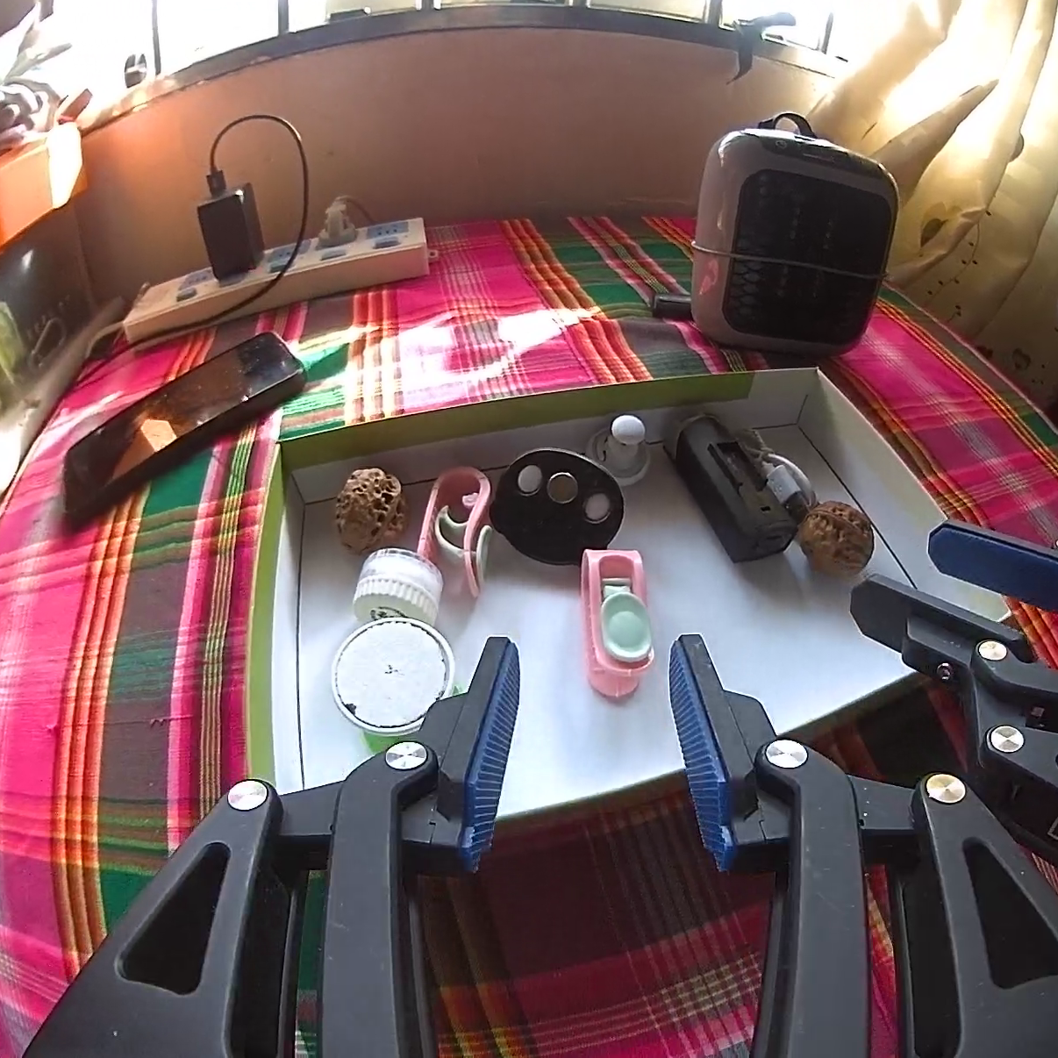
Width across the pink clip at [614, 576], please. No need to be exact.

~2cm

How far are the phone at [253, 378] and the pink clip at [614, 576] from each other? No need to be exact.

~23cm

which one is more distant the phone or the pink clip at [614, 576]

the phone

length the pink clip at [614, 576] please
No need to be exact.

~5cm

